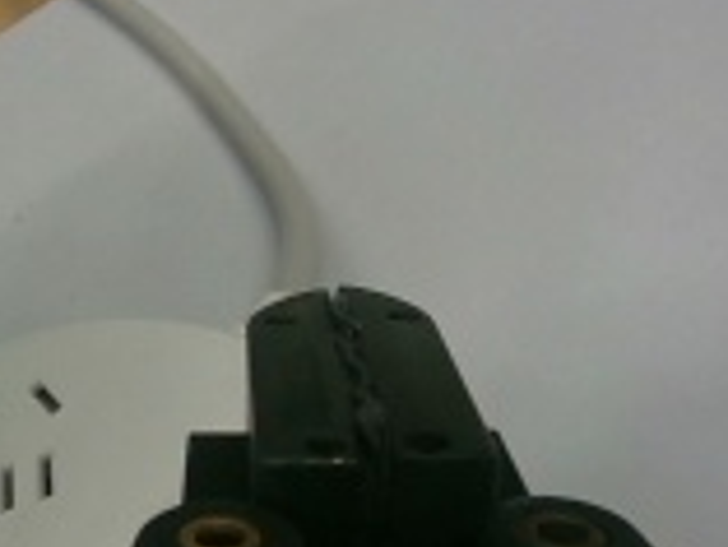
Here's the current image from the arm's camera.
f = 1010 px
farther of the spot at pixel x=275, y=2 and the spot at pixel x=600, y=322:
The spot at pixel x=275, y=2
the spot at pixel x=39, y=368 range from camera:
6.2 in
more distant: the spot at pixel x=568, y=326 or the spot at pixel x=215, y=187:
The spot at pixel x=215, y=187
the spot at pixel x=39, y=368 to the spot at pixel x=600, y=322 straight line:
3.7 in
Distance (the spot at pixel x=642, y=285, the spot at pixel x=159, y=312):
3.6 in
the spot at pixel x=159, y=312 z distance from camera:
7.9 in
